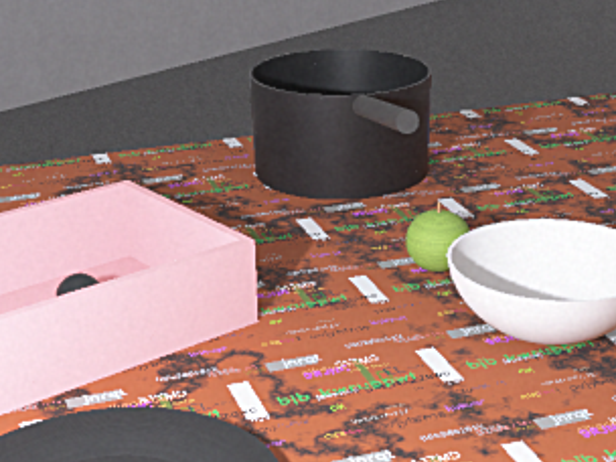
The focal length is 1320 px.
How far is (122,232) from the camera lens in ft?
4.087

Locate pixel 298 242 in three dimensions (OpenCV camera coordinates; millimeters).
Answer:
(-9, 11, 1288)

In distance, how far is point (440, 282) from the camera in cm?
119.0

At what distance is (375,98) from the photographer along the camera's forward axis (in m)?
1.355

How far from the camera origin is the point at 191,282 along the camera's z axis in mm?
1067

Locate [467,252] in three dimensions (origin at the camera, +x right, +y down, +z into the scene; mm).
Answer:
(137, 18, 1132)

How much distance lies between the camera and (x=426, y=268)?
120.0 cm

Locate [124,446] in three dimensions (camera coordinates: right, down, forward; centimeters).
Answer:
(-12.7, 15.0, 92.9)

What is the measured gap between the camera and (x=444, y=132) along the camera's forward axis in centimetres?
160.4

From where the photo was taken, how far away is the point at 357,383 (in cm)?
101.7

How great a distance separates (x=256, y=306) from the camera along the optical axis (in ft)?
3.669

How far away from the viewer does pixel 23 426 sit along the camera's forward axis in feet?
3.096
